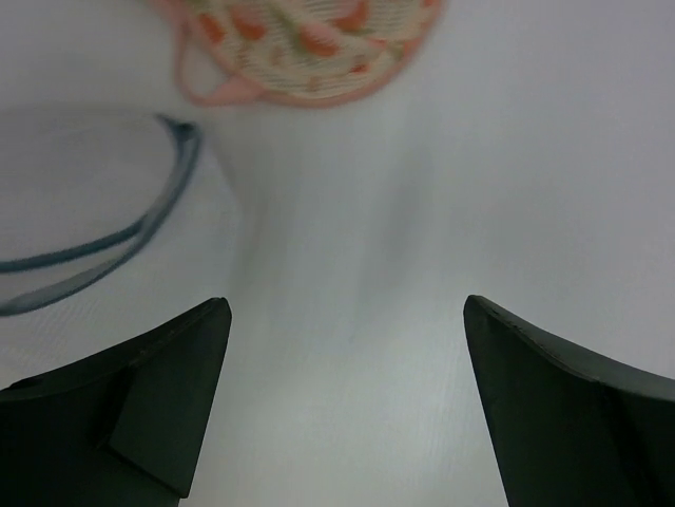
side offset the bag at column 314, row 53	left 0.9 in
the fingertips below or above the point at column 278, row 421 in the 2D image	above
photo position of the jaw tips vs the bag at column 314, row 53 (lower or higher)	lower
